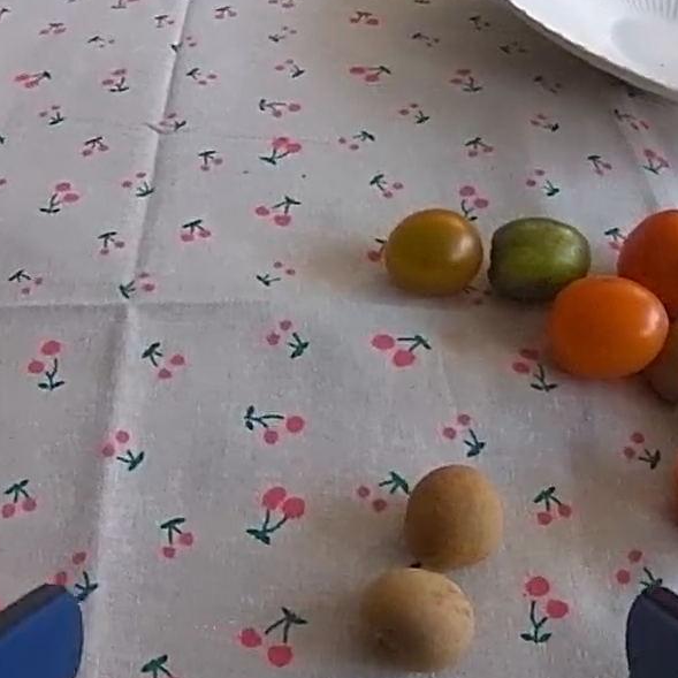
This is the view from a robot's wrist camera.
If the picture were gradually cropped from its right side, which of the orange tomato at x=604, y=327 or the dark tomato at x=433, y=252 would survive longer? Answer: The dark tomato.
In a horizontally flipped copy of this photo, is the orange tomato at x=604, y=327 to the right or left of the dark tomato at x=433, y=252? Answer: Left.
